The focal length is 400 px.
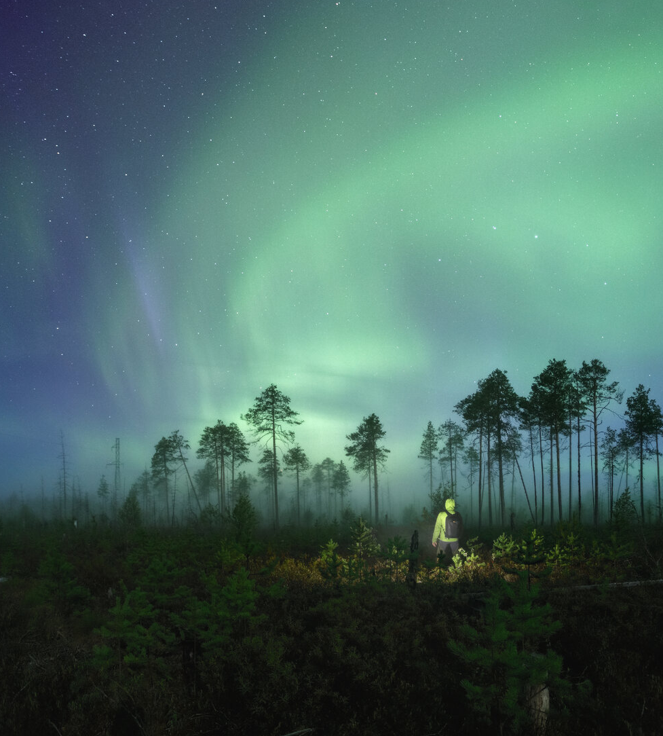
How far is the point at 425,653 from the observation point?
7206mm

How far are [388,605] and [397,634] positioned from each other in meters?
1.68

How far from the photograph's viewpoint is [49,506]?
7490cm

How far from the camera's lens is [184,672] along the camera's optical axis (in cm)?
740

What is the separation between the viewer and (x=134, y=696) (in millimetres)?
6419

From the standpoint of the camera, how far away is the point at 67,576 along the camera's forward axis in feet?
43.3

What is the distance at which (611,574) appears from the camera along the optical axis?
11.1m

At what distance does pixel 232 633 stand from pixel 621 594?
8.83 metres

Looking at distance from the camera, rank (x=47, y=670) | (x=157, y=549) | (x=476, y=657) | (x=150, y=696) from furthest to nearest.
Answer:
(x=157, y=549) → (x=47, y=670) → (x=150, y=696) → (x=476, y=657)

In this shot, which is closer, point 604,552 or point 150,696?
point 150,696

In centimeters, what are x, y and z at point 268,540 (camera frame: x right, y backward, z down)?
(-334, -2130, 937)

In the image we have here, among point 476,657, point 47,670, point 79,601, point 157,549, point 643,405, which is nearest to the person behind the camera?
point 476,657

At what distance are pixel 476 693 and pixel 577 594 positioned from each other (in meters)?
5.50

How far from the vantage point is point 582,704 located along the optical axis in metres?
5.46

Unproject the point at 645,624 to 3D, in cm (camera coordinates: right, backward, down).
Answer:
(599, -732, 493)

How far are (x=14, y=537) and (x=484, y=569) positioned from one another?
26116 mm

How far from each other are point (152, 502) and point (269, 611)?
7397 cm

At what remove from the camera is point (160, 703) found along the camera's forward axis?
6.17 meters

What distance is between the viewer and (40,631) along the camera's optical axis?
32.3 feet

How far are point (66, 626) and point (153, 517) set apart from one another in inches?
2188

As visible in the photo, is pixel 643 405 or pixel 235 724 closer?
pixel 235 724

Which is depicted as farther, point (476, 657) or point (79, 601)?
point (79, 601)

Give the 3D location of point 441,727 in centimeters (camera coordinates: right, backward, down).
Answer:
(155, -544, 505)
